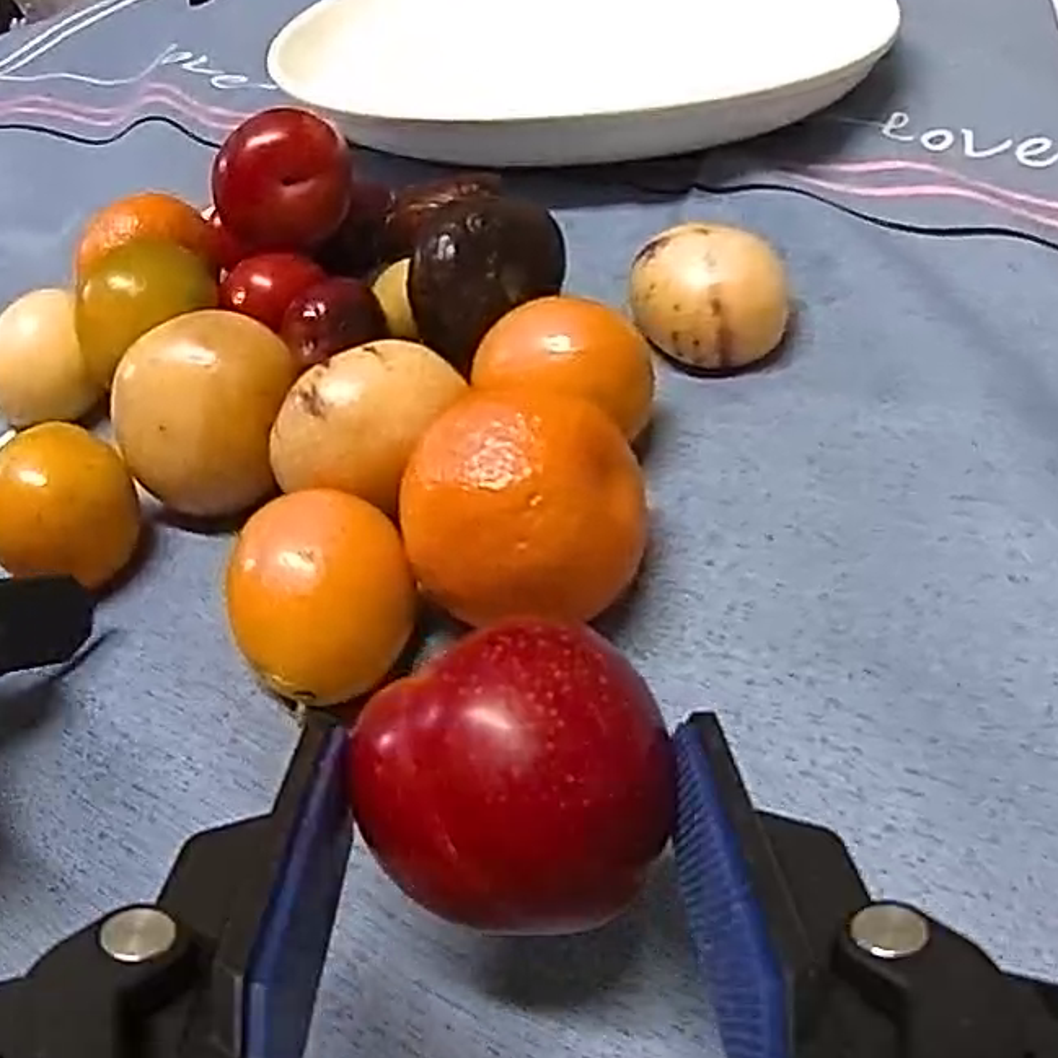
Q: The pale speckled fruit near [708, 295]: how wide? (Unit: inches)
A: About 1.6 in.
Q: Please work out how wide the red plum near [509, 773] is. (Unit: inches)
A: I'd say 1.5 in.
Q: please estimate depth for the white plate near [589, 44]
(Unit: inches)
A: Depth: 16.1 in.
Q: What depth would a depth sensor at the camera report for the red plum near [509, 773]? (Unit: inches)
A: The camera is 4.1 in from the red plum near [509, 773].
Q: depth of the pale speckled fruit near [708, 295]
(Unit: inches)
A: That's 9.0 in.
